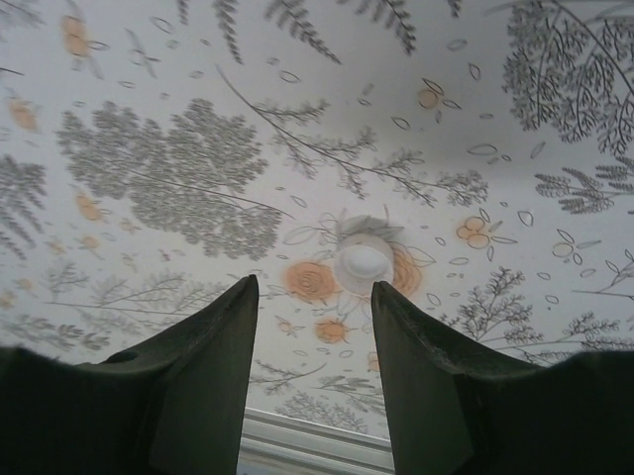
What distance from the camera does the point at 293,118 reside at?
17.5 cm

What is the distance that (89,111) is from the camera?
19.8cm

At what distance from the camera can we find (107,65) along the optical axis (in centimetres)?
18.3

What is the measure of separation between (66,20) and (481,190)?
0.667ft

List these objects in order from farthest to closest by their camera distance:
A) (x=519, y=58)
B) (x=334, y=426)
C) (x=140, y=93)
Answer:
(x=334, y=426)
(x=140, y=93)
(x=519, y=58)

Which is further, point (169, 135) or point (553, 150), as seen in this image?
point (169, 135)

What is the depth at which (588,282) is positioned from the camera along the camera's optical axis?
18.3cm

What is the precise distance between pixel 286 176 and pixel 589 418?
168mm

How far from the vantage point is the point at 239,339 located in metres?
0.112

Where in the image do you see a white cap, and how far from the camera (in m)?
(364, 263), 0.193 m

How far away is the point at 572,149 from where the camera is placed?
155 mm

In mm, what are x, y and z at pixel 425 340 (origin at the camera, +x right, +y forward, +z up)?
(23, 86, -23)

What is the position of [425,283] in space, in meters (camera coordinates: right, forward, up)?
(0.056, 0.205, -0.025)

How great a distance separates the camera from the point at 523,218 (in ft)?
0.573

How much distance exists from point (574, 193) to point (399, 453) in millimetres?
133

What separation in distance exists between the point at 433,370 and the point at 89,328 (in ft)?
1.011

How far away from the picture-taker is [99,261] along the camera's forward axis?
0.257 m

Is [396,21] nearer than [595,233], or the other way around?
[396,21]
